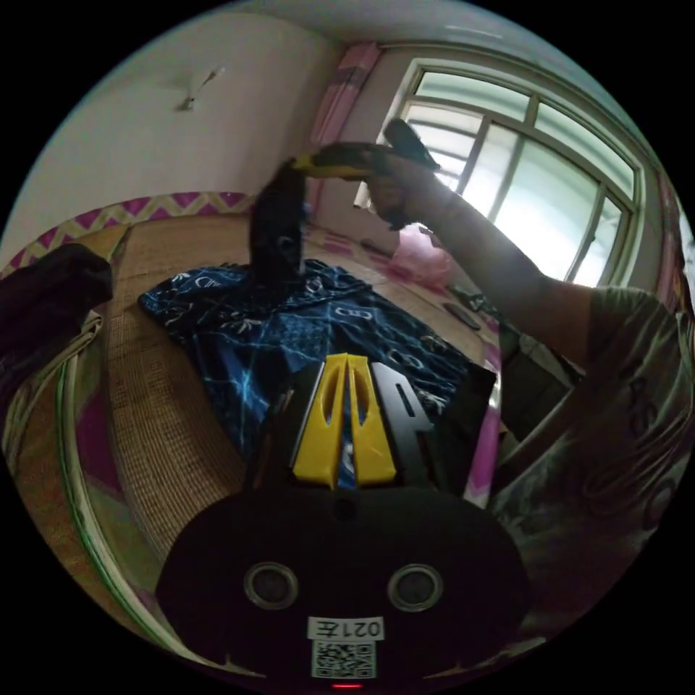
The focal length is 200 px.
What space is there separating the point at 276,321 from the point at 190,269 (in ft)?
1.34

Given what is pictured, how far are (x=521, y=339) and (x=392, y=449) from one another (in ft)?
5.24

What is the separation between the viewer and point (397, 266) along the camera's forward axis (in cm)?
113.2

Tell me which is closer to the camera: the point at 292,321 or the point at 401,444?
the point at 401,444

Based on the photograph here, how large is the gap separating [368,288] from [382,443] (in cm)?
65.5

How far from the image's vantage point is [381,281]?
857mm

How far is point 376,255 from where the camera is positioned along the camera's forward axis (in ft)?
4.34

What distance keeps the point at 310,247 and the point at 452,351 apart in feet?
2.88

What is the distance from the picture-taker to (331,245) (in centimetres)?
117.2

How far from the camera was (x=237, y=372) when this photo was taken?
0.27 m

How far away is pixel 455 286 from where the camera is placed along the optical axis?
4.217 feet

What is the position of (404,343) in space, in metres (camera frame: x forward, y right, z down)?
(0.504, 0.130, -0.025)

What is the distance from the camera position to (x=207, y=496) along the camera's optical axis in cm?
15.3

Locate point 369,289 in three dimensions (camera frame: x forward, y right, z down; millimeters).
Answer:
(672, 57, -219)

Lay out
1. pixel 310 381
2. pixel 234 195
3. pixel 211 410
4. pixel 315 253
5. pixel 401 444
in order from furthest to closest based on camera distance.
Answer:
pixel 234 195, pixel 315 253, pixel 211 410, pixel 310 381, pixel 401 444

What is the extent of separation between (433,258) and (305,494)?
1.32 m

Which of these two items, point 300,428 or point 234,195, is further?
point 234,195

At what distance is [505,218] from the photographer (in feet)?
3.69

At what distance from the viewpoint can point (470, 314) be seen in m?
1.01

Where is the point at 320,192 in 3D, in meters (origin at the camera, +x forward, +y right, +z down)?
(1.644, -0.325, -1.605)

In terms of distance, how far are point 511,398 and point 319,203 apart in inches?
94.68

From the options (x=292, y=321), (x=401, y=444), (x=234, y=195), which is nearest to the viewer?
(x=401, y=444)

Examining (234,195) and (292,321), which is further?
(234,195)
